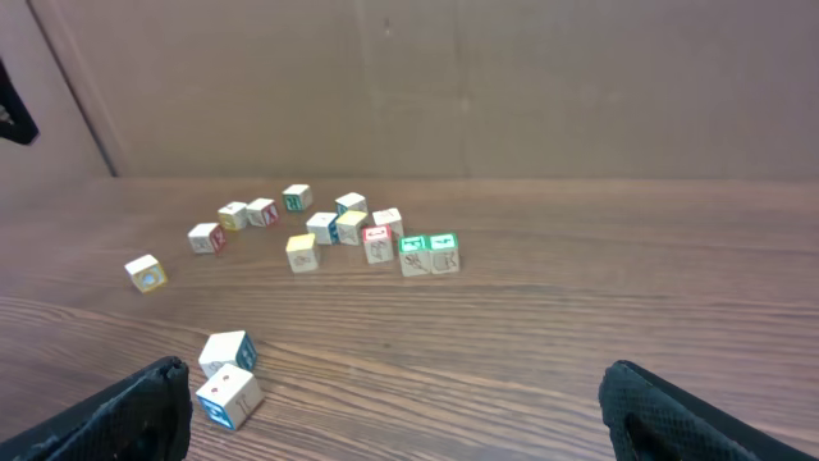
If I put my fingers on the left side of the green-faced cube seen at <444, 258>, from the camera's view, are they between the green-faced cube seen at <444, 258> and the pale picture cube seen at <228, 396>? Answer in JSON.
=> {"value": "yes"}
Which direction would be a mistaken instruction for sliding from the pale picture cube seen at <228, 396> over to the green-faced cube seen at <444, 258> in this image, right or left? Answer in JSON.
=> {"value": "left"}
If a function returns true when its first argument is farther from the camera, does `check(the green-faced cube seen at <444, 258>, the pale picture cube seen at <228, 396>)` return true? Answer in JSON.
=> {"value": "yes"}
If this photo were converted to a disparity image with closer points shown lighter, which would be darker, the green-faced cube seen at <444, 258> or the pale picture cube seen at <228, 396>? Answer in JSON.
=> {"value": "the green-faced cube"}
